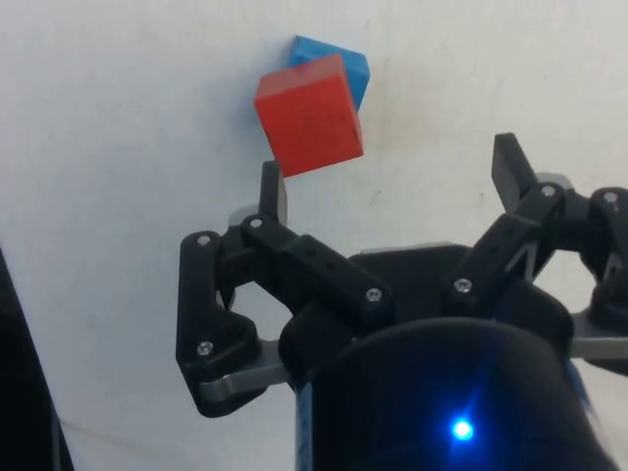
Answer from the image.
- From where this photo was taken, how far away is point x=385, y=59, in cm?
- Approximately 40.7 cm.
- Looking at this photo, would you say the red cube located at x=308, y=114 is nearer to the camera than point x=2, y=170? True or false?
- true
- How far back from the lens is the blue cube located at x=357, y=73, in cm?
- Close to 36.3 cm.
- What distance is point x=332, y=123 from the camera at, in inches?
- 12.9 in or so.
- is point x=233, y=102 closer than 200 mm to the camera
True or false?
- false
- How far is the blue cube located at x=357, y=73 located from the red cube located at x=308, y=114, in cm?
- About 5.9 cm, straight-line.
